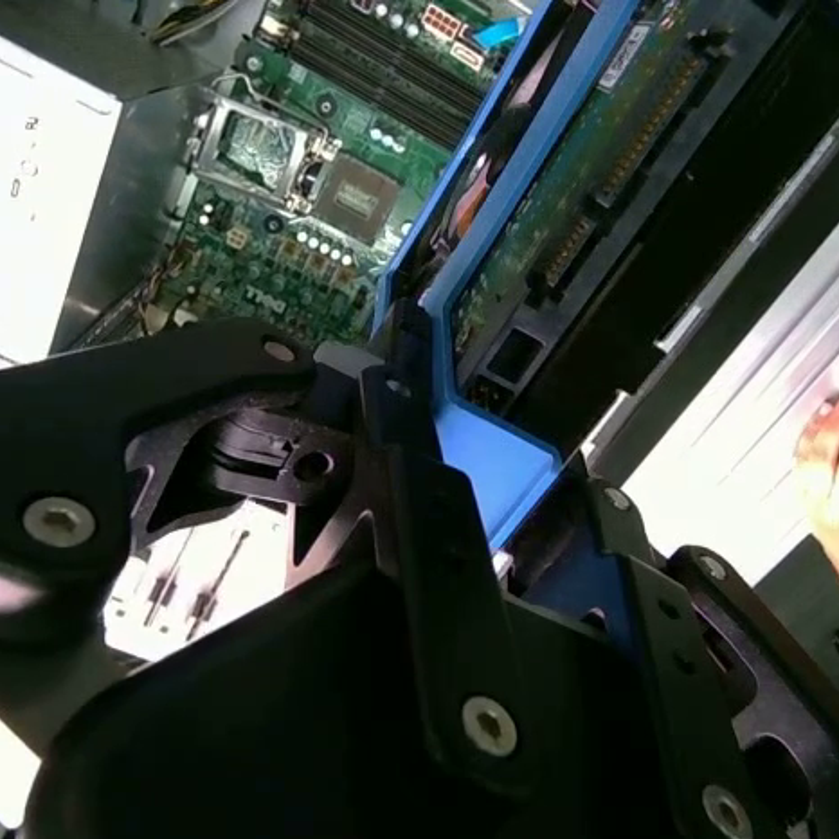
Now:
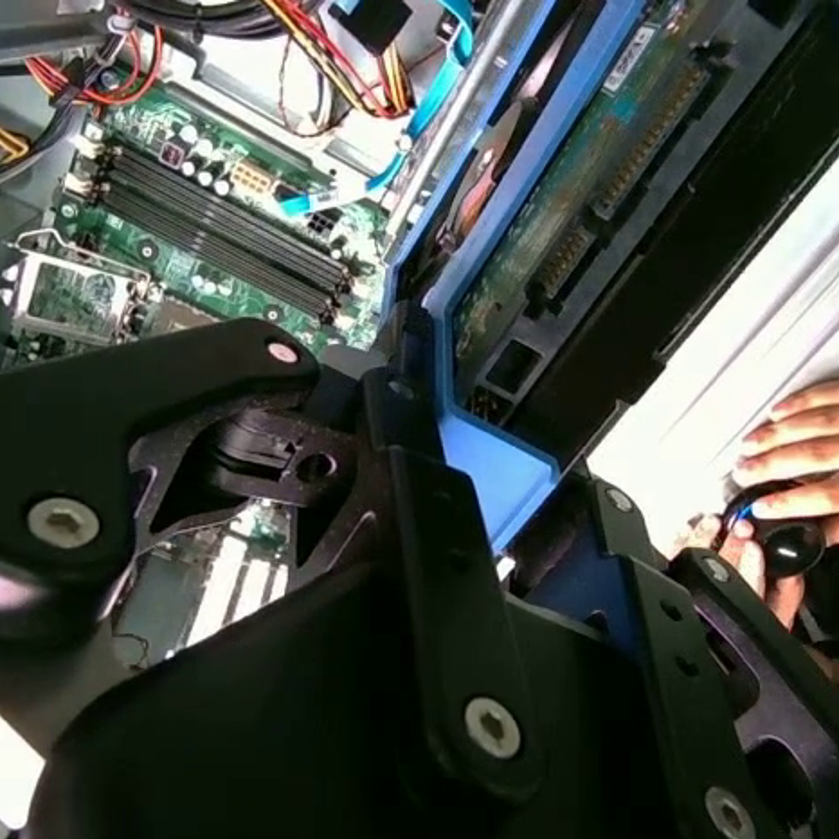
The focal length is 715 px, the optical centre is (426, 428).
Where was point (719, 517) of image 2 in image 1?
out of view
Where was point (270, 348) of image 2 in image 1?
on the gripper
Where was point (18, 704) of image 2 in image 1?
on the gripper
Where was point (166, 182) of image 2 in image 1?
[354, 30]
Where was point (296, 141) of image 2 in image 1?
out of view
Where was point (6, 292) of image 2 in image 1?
[194, 142]
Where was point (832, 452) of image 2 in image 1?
out of view
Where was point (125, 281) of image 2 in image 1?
[304, 136]
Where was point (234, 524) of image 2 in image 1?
hidden
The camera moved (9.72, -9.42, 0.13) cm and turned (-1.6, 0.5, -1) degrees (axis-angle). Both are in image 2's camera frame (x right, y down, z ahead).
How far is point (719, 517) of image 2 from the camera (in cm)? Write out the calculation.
Match in image 1: out of view, so can't triangulate
Depth ≈ 48.1 cm
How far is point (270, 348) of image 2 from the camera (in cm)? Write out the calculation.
Match in image 1: it moves with the camera, so can't triangulate
Depth ≈ 10.8 cm
